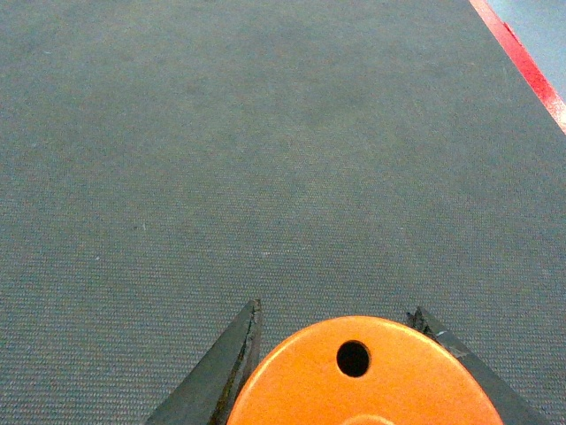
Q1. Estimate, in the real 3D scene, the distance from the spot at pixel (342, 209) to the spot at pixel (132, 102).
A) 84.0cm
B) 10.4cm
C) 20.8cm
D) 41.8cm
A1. C) 20.8cm

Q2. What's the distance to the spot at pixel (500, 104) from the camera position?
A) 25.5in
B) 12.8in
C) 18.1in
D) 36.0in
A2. B) 12.8in

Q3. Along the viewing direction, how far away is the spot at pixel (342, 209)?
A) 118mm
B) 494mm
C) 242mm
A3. C) 242mm

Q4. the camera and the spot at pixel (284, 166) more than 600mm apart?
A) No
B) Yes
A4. A) No

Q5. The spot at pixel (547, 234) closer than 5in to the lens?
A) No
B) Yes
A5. A) No

